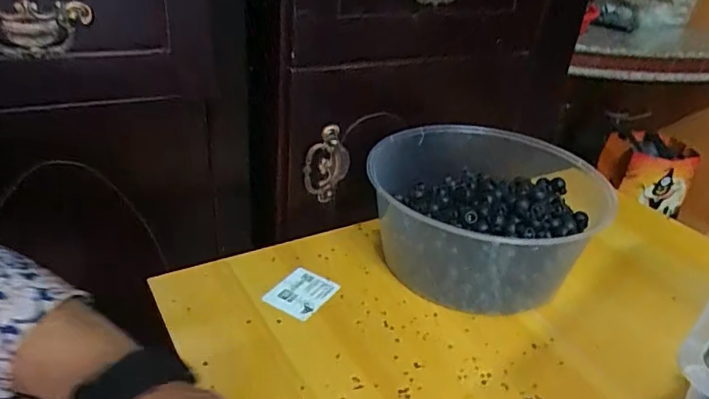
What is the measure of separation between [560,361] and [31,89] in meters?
0.492

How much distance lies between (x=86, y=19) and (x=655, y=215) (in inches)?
26.19

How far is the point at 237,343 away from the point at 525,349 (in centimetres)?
24.3

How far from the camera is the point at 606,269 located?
57.3cm

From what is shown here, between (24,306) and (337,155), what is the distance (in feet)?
1.206

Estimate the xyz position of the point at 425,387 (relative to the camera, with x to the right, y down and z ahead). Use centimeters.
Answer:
(5.5, 14.6, 41.6)

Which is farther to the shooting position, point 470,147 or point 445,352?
point 470,147

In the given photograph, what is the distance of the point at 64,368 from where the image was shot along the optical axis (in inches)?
10.25

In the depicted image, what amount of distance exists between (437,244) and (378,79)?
0.651 ft

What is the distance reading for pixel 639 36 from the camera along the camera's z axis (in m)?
1.301

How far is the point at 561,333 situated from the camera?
1.560 ft

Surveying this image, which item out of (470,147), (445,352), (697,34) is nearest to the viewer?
(445,352)

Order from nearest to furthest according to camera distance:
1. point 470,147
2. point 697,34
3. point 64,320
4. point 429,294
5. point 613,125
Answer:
point 64,320 < point 429,294 < point 470,147 < point 697,34 < point 613,125

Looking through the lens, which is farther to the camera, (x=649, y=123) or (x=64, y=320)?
(x=649, y=123)

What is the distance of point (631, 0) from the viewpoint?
126.7 cm

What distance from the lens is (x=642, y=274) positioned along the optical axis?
56.9cm

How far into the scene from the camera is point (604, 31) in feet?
4.296

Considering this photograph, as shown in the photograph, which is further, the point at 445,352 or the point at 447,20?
the point at 447,20

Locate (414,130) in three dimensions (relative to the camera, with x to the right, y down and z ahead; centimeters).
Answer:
(6.6, -7.6, 59.3)

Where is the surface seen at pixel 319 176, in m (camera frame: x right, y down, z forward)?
(-0.039, -0.025, 0.599)

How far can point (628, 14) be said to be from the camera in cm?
127.3

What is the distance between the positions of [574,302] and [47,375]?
44.2cm

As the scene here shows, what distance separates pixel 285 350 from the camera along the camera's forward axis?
444 mm
